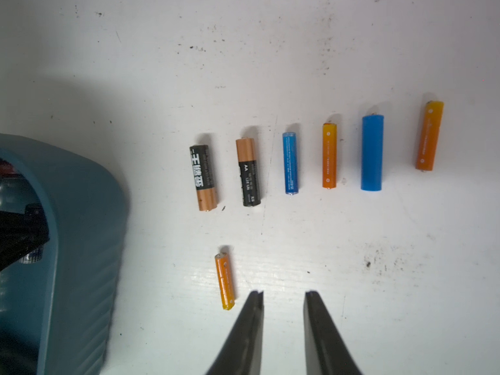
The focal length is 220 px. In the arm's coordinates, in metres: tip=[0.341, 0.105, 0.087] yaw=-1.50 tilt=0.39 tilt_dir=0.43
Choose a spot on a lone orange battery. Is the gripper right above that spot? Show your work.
Lone orange battery: pixel (224, 281)
Going straight down, the gripper lands at: (293, 235)
Gap right in the picture ~ -0.057 m
Gap up in the picture ~ -0.038 m
Picture right, in the arm's axes = (cos(yaw), sin(yaw)) = (cos(-1.50), sin(-1.50)) = (0.071, -0.997)
Picture up, in the arm's axes = (-sin(yaw), cos(yaw)) = (0.997, 0.071)
Move = gap right * picture right + gap up * picture up = -0.057 * (0.071, -0.997) + (-0.038) * (0.997, 0.071) = (-0.042, 0.054) m
New position = tip + move = (0.341, 0.105) + (-0.042, 0.054) = (0.299, 0.159) m
Length of the move = sqrt((-0.042)**2 + 0.054**2) = 0.068 m
Lined up (within 0.02 m)? 0.068 >= 0.02, so no
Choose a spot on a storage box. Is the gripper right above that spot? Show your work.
Storage box: pixel (80, 221)
Going straight down, the gripper lands at: (293, 235)
Gap right in the picture ~ -0.136 m
Gap up in the picture ~ 0.020 m
Picture right, in the arm's axes = (cos(yaw), sin(yaw)) = (cos(-1.50), sin(-1.50)) = (0.071, -0.997)
Picture up, in the arm's axes = (-sin(yaw), cos(yaw)) = (0.997, 0.071)
Move = gap right * picture right + gap up * picture up = -0.136 * (0.071, -0.997) + 0.020 * (0.997, 0.071) = (0.010, 0.137) m
New position = tip + move = (0.341, 0.105) + (0.010, 0.137) = (0.351, 0.242) m
Length of the move = sqrt(0.010**2 + 0.137**2) = 0.137 m
Lined up (within 0.02 m)? 0.137 >= 0.02, so no
